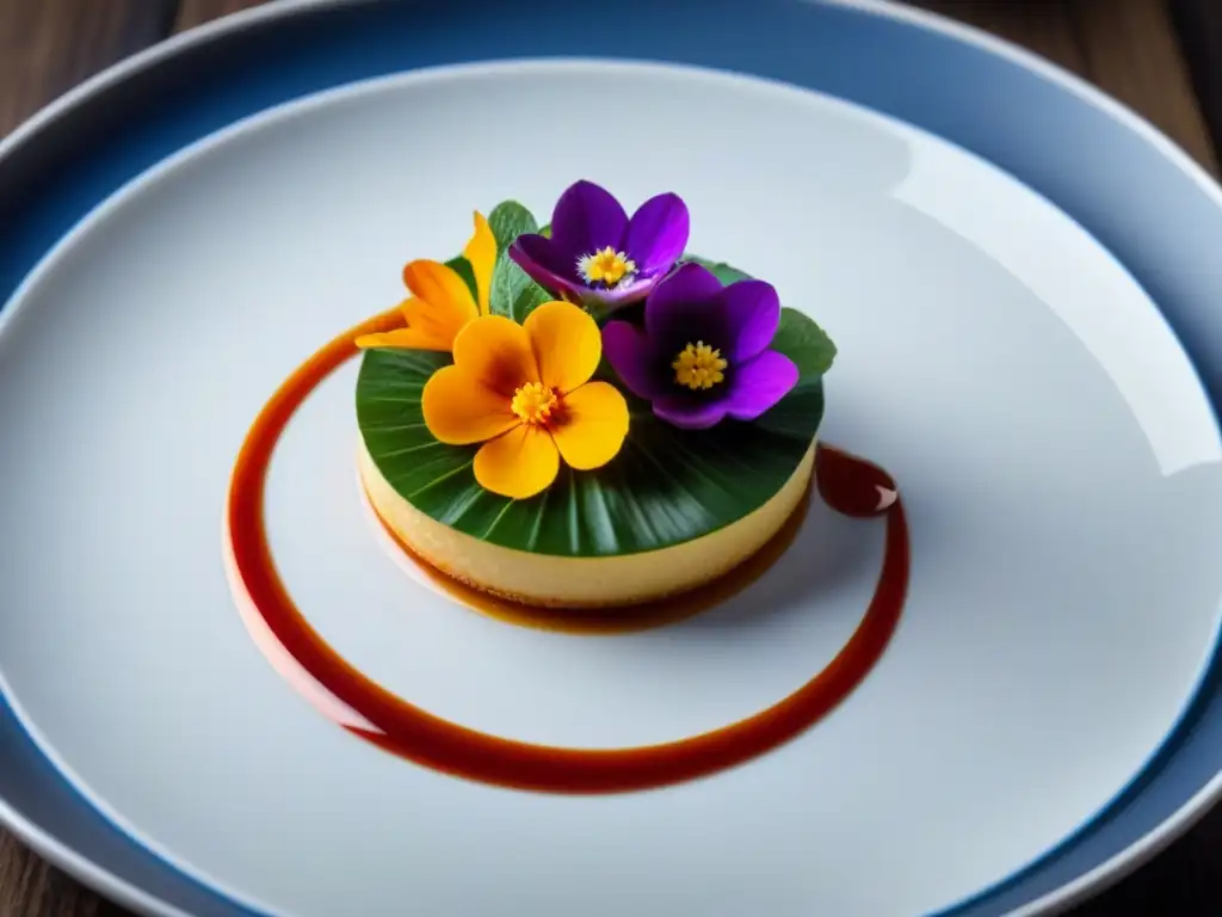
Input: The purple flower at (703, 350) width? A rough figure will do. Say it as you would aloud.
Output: Three centimetres.
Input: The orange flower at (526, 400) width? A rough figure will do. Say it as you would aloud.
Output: Three centimetres.
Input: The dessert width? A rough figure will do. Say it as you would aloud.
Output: Eight centimetres.
